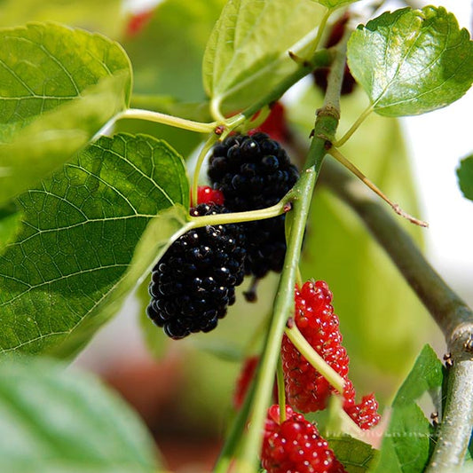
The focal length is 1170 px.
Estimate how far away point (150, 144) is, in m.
0.17
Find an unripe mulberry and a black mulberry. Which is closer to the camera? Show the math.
Unripe mulberry: at (331, 352), depth ≈ 16.4 cm
Black mulberry: at (256, 191), depth ≈ 18.4 cm
Comparison: 16.4 < 18.4
Answer: unripe mulberry
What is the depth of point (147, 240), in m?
0.15
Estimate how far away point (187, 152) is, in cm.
23.9
